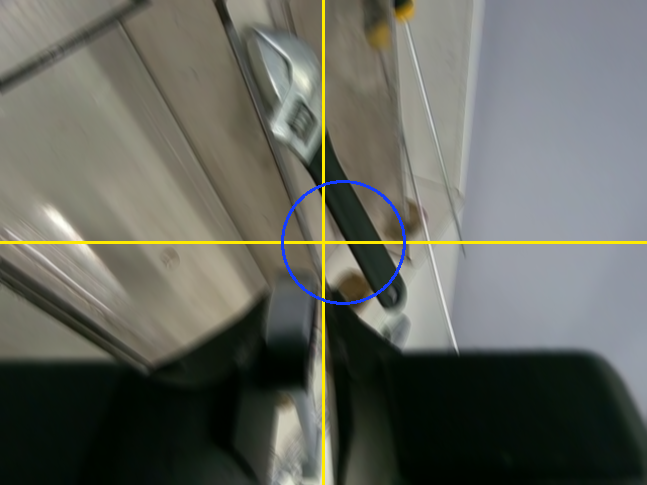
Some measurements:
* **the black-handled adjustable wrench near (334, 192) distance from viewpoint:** 217 millimeters
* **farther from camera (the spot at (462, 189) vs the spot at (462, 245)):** the spot at (462, 245)
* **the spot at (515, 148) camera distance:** 479 millimeters
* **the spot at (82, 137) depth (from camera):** 140 millimeters
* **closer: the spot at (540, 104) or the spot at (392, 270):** the spot at (392, 270)
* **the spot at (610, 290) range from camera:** 550 millimeters
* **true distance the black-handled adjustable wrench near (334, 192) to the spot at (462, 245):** 475 millimeters
